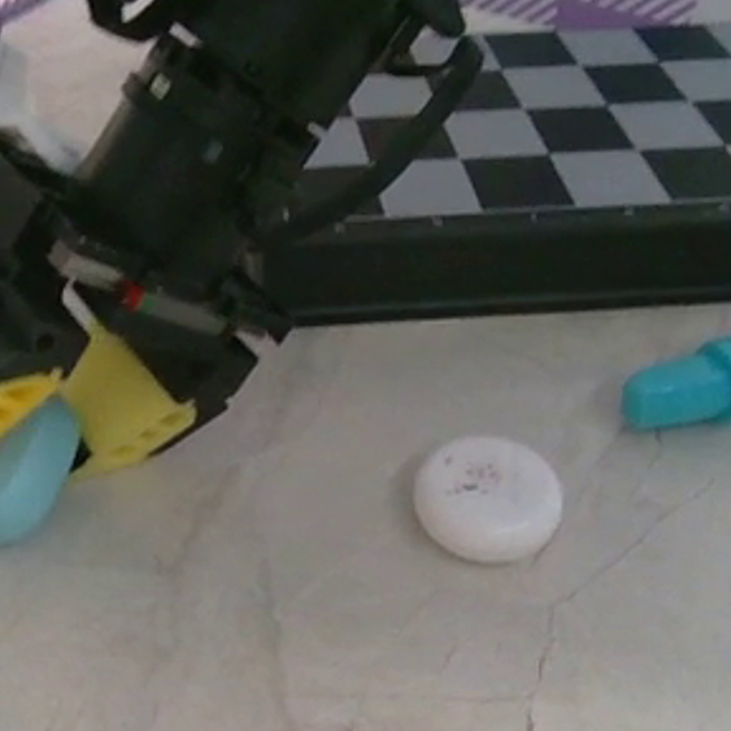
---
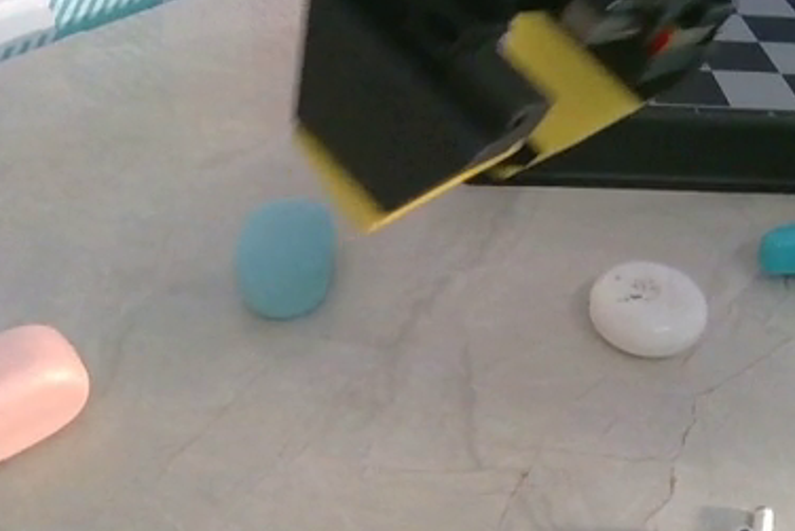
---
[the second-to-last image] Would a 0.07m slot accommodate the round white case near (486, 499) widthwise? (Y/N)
Y
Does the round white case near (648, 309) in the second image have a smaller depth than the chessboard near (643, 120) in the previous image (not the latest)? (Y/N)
Y
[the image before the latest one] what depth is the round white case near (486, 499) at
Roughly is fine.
0.33m
